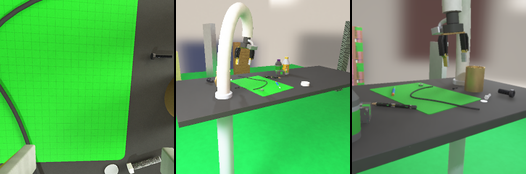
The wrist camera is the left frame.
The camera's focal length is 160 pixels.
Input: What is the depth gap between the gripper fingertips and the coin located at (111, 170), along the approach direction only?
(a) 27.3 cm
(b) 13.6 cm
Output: b
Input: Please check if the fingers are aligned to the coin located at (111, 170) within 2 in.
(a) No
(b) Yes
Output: a
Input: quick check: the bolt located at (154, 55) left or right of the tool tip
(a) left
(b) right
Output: b
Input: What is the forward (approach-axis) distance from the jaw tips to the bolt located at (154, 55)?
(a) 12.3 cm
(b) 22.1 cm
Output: a
